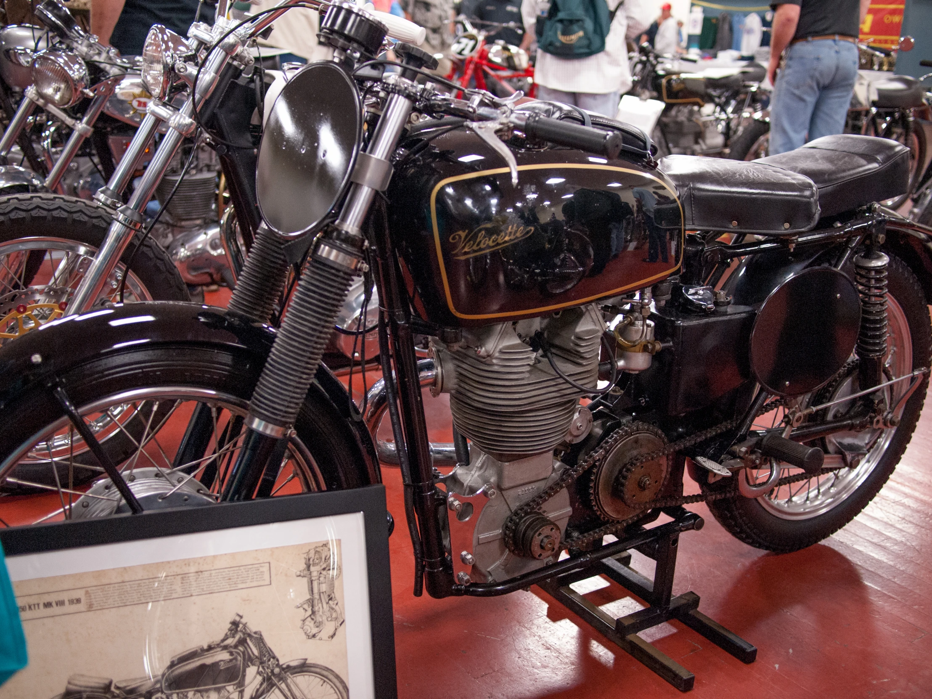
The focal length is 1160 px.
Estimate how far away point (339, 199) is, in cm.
151.1
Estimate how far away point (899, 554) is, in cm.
230.9
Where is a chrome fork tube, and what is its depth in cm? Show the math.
Position in the image: (127, 223)
Endpoints: (75, 314), (192, 98)
Span in the image = √((192 - 75)² + (314 - 98)²) = 246 px
Real span ≈ 43.5 cm
Distance = focal length × real span / span in the image = 1160 × 43.5 / 246 = 205.1 cm
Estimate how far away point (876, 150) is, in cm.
207.2
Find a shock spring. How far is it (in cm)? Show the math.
Position in the image: (872, 313)
Endpoints: (869, 387), (873, 251)
Span in the image = √((873 - 869)² + (387 - 251)²) = 136 px
Real span ≈ 24.3 cm
Distance = focal length × real span / span in the image = 1160 × 24.3 / 136 = 207.3 cm
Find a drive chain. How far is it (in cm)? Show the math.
Position in the image: (630, 466)
Endpoints: (507, 519), (843, 466)
Span in the image = √((843 - 507)² + (519 - 466)²) = 340 px
Real span ≈ 54.5 cm
Distance = focal length × real span / span in the image = 1160 × 54.5 / 340 = 185.9 cm
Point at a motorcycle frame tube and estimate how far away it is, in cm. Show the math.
Position in the image: (413, 417)
Endpoints: (382, 215), (443, 596)
Span in the image = √((443 - 382)² + (596 - 215)²) = 386 px
Real span ≈ 56.4 cm
Distance = focal length × real span / span in the image = 1160 × 56.4 / 386 = 169.5 cm
